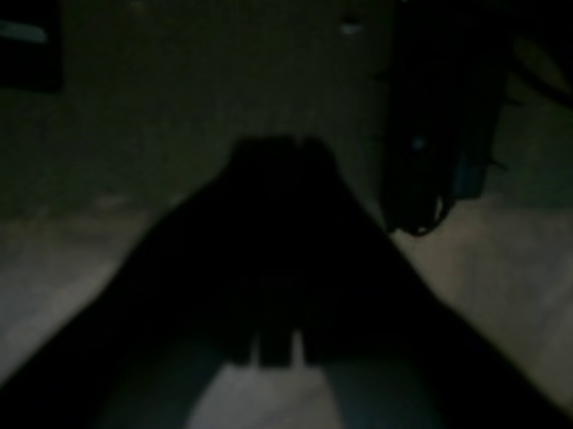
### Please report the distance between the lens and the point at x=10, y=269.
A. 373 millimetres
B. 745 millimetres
B.

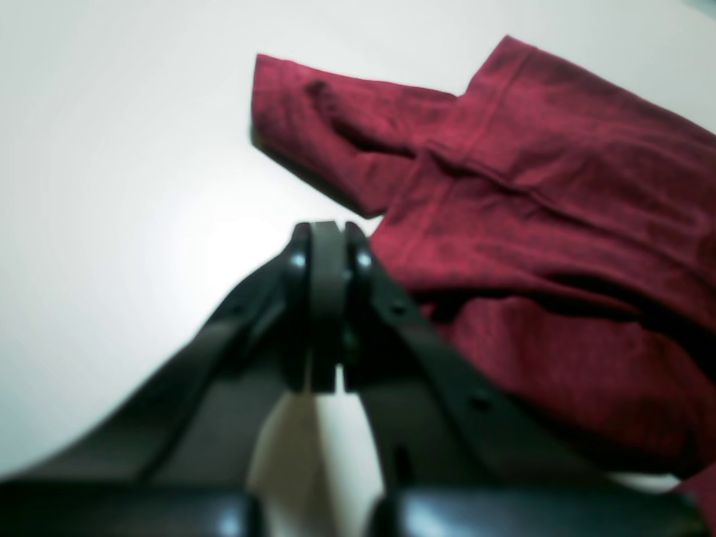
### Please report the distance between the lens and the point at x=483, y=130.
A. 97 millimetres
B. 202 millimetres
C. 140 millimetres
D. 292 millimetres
B.

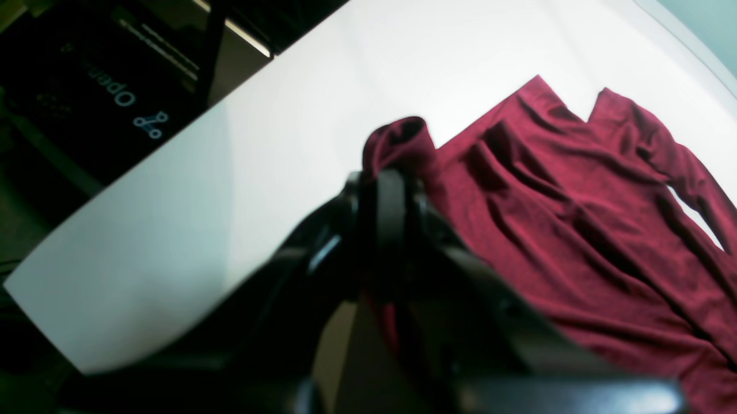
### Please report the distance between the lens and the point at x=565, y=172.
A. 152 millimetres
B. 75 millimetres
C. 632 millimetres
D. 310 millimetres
D.

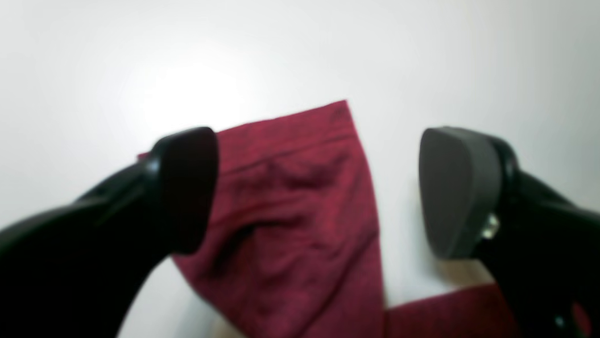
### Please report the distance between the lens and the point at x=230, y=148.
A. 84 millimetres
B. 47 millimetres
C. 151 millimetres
C.

